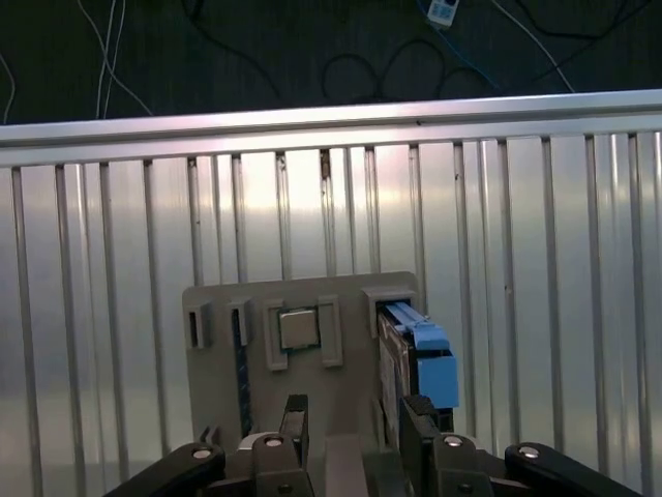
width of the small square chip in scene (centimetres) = 3.2
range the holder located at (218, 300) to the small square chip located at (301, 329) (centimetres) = 7.7
